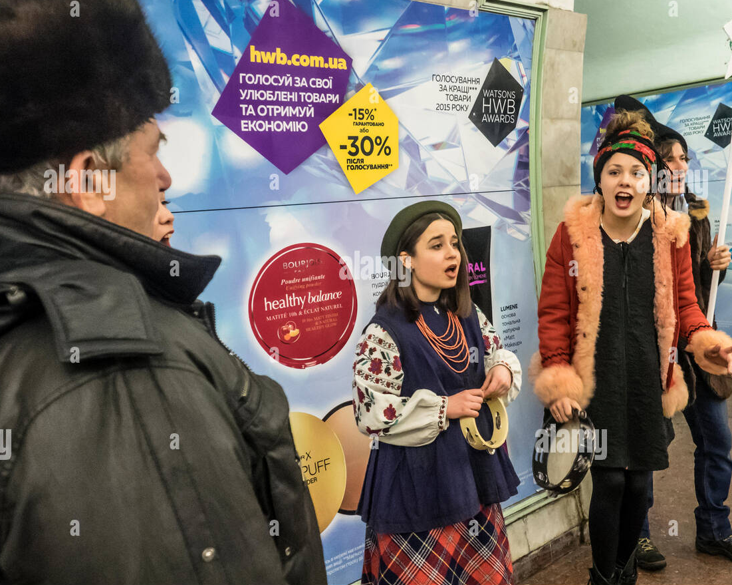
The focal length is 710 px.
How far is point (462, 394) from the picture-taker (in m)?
2.32

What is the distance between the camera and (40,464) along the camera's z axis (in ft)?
2.93

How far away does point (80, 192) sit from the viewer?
1.12 meters

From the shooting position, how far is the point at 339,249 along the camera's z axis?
245 cm

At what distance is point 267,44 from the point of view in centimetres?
218

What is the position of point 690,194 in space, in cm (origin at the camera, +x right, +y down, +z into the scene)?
(146, -44, 317)

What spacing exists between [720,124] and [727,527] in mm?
4284

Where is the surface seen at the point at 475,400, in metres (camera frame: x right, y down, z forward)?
(0.36, 0.36, 2.33)

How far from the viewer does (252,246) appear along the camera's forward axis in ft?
7.20

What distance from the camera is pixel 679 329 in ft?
9.22

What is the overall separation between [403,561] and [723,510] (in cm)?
189

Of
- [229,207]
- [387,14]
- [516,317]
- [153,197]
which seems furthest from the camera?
[516,317]

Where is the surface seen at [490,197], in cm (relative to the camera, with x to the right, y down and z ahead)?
(54, -41, 304)

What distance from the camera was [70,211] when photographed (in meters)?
1.02

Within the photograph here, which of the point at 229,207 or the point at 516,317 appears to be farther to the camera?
the point at 516,317

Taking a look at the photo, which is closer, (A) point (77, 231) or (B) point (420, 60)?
(A) point (77, 231)

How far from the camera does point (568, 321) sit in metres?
2.72

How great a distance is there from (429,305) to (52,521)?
64.9 inches

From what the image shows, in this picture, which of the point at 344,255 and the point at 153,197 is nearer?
the point at 153,197

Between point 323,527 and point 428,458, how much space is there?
46cm

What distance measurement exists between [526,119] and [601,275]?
94 centimetres

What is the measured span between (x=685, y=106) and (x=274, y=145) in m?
5.56

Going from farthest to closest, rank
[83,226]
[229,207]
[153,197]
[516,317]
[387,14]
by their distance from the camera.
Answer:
1. [516,317]
2. [387,14]
3. [229,207]
4. [153,197]
5. [83,226]
